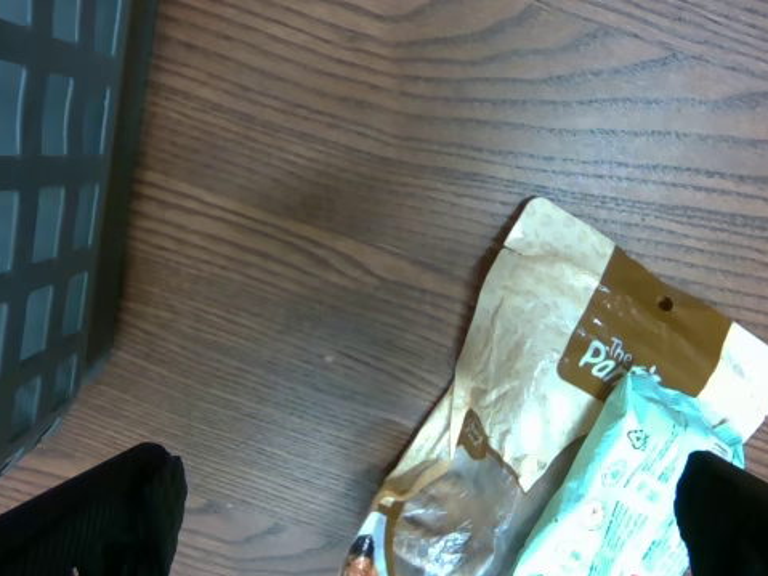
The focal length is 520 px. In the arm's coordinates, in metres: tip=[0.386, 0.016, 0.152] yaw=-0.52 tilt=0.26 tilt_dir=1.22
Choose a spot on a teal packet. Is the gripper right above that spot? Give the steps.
Teal packet: pixel (638, 482)
Going straight down, the gripper lands at: (436, 297)
Gap right in the picture ~ 0.085 m
Gap up in the picture ~ -0.066 m
Picture right, in the arm's axes = (cos(yaw), sin(yaw)) = (cos(-0.52), sin(-0.52)) = (0.868, -0.497)
Picture up, in the arm's axes = (-sin(yaw), cos(yaw)) = (0.497, 0.868)
Move = gap right * picture right + gap up * picture up = 0.085 * (0.868, -0.497) + (-0.066) * (0.497, 0.868) = (0.041, -0.100) m
New position = tip + move = (0.386, 0.016) + (0.041, -0.100) = (0.427, -0.084) m
Length of the move = sqrt(0.041**2 + (-0.100)**2) = 0.108 m
Lined up (within 0.02 m)? 0.108 >= 0.02, so no
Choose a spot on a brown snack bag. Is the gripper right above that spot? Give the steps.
Brown snack bag: pixel (552, 369)
Going straight down, the gripper lands at: (436, 297)
Gap right in the picture ~ 0.050 m
Gap up in the picture ~ -0.022 m
Picture right, in the arm's axes = (cos(yaw), sin(yaw)) = (cos(-0.52), sin(-0.52)) = (0.868, -0.497)
Picture up, in the arm's axes = (-sin(yaw), cos(yaw)) = (0.497, 0.868)
Move = gap right * picture right + gap up * picture up = 0.050 * (0.868, -0.497) + (-0.022) * (0.497, 0.868) = (0.032, -0.044) m
New position = tip + move = (0.386, 0.016) + (0.032, -0.044) = (0.418, -0.028) m
Length of the move = sqrt(0.032**2 + (-0.044)**2) = 0.054 m
Lined up (within 0.02 m)? 0.054 >= 0.02, so no
